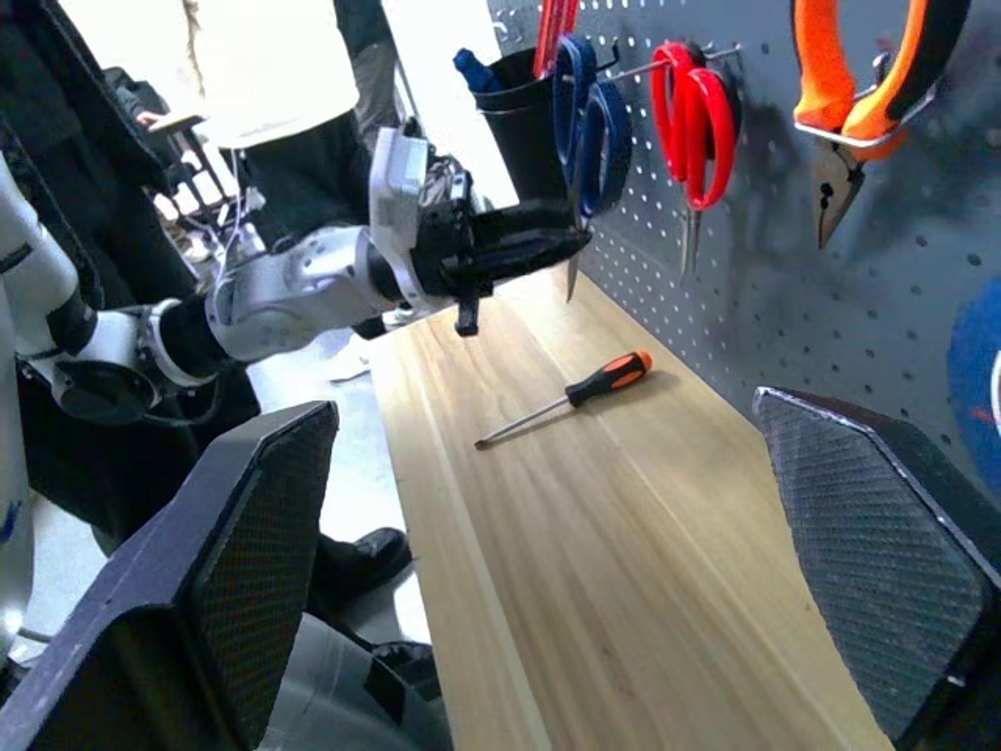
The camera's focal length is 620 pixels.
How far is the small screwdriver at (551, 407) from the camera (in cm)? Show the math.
Physical span ≈ 17.7 cm
Edges: (476, 445), (650, 358)
Span in the image = √((650 - 476)² + (445 - 358)²) = 195 px
Distance from the camera = focal length × physical span / span in the image = 620 × 17.7 / 195 = 56.3 cm
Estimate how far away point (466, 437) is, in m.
0.58
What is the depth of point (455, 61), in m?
0.44
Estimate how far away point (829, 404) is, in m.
0.09
